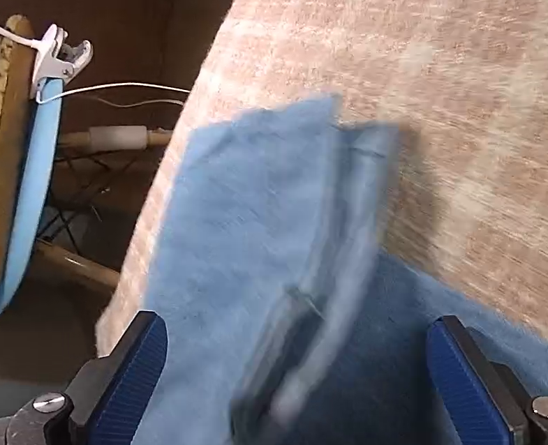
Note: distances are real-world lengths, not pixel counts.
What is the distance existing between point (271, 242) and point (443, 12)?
0.358 feet

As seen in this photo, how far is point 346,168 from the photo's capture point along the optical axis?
0.488 ft

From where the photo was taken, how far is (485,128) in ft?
0.39

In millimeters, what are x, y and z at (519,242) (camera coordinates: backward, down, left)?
(-105, 6, -67)

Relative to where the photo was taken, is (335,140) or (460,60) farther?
(335,140)

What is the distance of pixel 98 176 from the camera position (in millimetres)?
984

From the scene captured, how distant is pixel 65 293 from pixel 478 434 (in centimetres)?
165.7

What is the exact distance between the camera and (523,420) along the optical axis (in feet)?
0.22

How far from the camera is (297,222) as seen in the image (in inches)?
6.15

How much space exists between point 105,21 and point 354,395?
1.40 metres

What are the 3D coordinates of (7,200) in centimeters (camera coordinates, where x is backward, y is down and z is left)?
(-49.5, -2.4, 35.2)

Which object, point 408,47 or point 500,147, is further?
point 408,47

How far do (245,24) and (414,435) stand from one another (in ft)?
0.79

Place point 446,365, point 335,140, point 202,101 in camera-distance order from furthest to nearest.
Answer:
1. point 202,101
2. point 335,140
3. point 446,365

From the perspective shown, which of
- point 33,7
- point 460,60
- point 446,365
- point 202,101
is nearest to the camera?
point 446,365

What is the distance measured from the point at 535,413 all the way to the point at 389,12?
0.503ft

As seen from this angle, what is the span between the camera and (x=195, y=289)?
0.655ft

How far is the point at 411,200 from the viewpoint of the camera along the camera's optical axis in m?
0.14

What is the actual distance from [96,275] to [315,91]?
0.60 m

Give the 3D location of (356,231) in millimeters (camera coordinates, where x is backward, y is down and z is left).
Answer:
(-138, 3, -26)

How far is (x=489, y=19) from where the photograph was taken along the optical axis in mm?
122

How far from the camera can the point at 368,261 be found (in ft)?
0.44

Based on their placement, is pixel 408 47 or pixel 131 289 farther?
pixel 131 289
